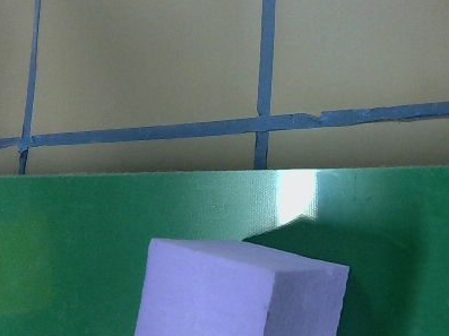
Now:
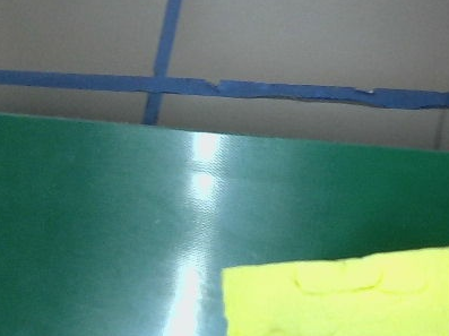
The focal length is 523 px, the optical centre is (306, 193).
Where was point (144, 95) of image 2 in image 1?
[252, 135]
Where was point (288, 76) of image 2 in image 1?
[386, 99]
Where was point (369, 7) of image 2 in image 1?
out of view
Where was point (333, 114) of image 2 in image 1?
[435, 130]
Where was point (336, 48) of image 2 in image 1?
[430, 66]
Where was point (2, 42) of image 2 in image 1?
[117, 104]
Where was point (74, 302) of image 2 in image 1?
hidden
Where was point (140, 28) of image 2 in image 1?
[239, 74]
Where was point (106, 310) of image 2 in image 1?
out of view
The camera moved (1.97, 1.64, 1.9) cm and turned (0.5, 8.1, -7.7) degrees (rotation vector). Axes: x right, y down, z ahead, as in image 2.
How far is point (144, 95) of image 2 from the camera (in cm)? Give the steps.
Match in image 1: (252, 135)
Lens distortion: small
With the camera's turn undone = (252, 135) rotated by (-0.5, -8.1, 7.7) degrees = (184, 126)
Shift in x = 184 - 144 = 40 px
Pixels from centre = 184 - 306 = -122 px
Depth = (focal length × move right - pixels from centre × move ahead) / shift = (523 × 1.97 - (-122) × 1.9) / 40 = (1030.31 - (-231.8)) / 40 = 1262.11 / 40 = 31.6 cm
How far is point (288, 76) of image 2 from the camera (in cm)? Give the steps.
Match in image 1: (386, 99)
Lens distortion: small
With the camera's turn undone = (386, 99) rotated by (-0.5, -8.1, 7.7) degrees = (323, 111)
Shift in x = 323 - 288 = 35 px
Pixels from centre = 323 - 306 = 17 px
Depth = (focal length × move right - pixels from centre × move ahead) / shift = (523 × 1.97 - 17 × 1.9) / 35 = (1030.31 - 32.3) / 35 = 998.01 / 35 = 28.5 cm
